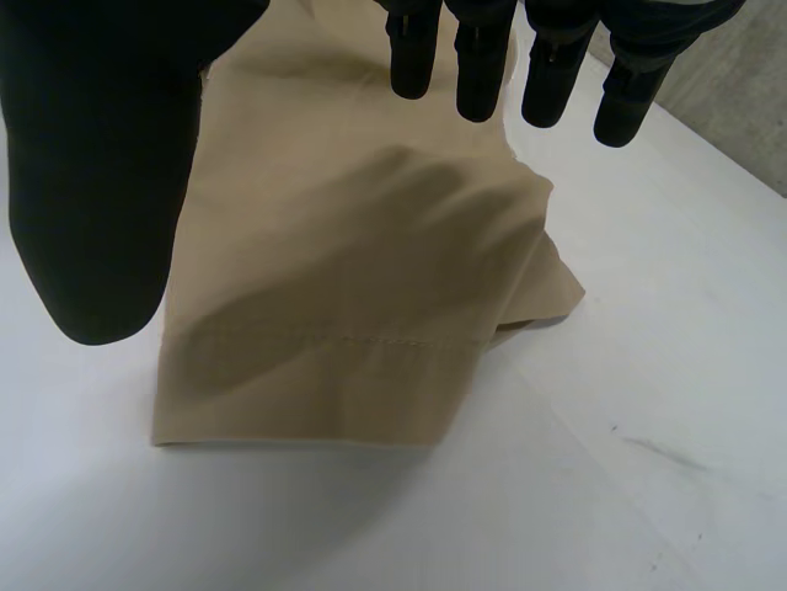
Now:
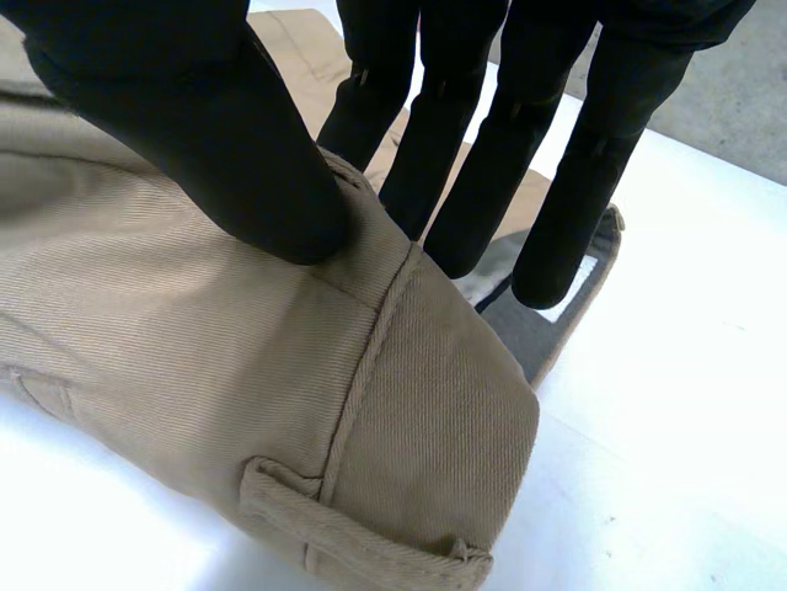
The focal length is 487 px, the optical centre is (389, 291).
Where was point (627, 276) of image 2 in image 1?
out of view
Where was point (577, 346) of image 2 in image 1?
out of view
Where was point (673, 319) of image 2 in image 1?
out of view
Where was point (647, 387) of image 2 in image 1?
out of view
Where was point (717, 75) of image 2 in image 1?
out of view
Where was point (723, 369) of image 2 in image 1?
out of view
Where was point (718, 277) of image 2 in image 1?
out of view
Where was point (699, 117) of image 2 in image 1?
out of view
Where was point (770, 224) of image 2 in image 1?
out of view
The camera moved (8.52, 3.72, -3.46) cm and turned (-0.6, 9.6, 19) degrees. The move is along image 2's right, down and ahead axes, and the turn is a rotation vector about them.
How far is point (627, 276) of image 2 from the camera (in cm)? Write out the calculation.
Same point in image 1: out of view, so can't triangulate
Depth ≈ 32.9 cm
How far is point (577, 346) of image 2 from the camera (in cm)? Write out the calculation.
Same point in image 1: out of view, so can't triangulate
Depth ≈ 26.5 cm
